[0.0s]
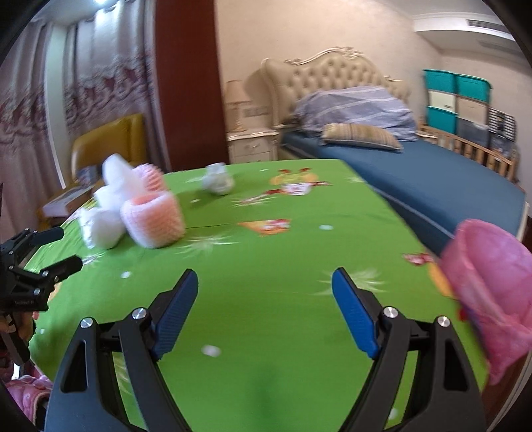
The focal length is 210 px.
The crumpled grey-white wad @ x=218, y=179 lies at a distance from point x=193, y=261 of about 17 centimetres.
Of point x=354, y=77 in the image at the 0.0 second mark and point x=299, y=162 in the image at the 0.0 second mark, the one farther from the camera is point x=354, y=77 in the image at the 0.0 second mark.
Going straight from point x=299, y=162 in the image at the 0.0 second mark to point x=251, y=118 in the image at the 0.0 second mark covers 162 centimetres.
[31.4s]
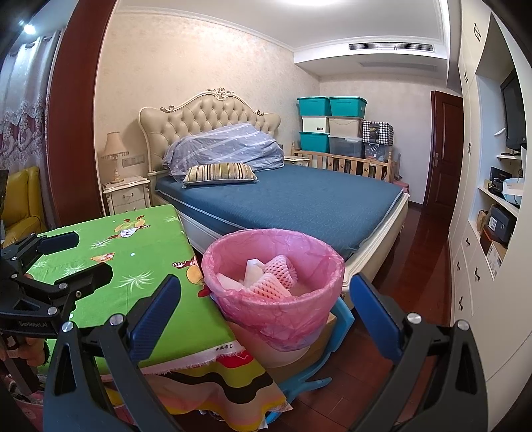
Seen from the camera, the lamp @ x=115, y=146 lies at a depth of 146 centimetres.
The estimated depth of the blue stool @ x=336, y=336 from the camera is 48 centimetres.
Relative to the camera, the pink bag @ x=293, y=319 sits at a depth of 24 centimetres.
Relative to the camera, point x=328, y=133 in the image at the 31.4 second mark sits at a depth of 307 centimetres.
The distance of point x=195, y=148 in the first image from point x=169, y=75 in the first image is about 35 centimetres.
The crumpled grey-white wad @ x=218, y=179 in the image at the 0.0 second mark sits 35 centimetres from the camera.
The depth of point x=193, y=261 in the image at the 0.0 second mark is 23 centimetres.
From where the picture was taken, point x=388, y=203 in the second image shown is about 119 centimetres away.
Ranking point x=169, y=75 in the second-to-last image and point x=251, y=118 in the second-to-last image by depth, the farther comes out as point x=251, y=118 in the second-to-last image.
